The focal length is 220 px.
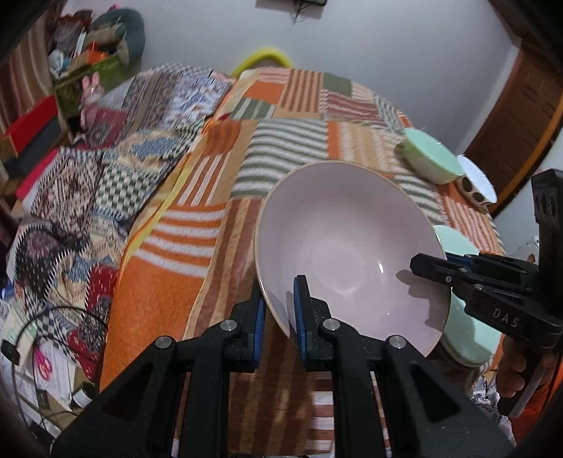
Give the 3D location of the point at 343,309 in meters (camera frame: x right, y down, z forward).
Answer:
(0.047, 0.062, 0.152)

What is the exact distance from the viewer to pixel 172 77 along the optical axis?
1.888 ft

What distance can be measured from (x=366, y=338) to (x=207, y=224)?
0.723ft

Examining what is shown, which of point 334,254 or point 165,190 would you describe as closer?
point 334,254

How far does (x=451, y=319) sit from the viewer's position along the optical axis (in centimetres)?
15.8

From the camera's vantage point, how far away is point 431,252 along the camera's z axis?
15.3cm

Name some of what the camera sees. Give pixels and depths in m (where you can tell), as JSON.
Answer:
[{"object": "yellow hoop", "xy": [267, 56]}, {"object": "large pale pink bowl", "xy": [348, 246], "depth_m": 0.179}]

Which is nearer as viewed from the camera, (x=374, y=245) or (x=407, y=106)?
(x=374, y=245)

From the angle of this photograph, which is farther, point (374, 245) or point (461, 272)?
point (374, 245)

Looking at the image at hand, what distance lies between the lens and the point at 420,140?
1.167 ft

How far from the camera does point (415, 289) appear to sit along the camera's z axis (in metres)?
0.150

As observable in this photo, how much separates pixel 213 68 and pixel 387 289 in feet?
5.206

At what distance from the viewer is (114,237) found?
34.6cm

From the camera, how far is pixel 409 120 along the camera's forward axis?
26.63 inches

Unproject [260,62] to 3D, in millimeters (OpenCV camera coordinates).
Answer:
(-139, -1085, 1115)

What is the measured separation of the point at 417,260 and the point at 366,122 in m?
0.489

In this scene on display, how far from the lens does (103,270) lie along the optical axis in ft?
0.794

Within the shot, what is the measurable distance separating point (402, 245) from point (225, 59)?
152.9 centimetres
